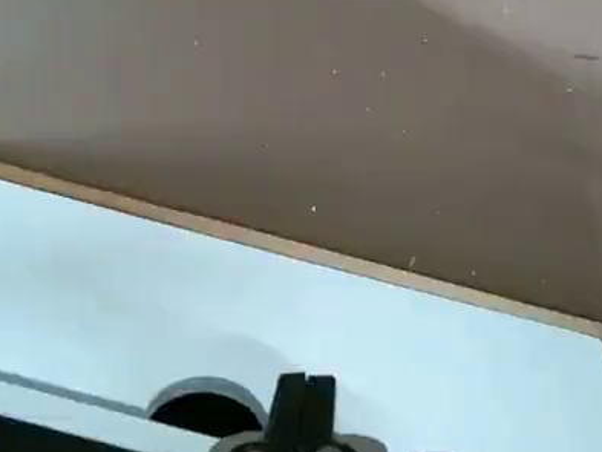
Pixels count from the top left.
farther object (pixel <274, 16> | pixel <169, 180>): pixel <169, 180>
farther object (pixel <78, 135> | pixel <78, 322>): pixel <78, 135>
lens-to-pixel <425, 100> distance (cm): 24
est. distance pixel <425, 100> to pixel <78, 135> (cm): 16
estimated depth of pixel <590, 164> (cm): 24
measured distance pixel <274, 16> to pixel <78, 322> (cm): 14
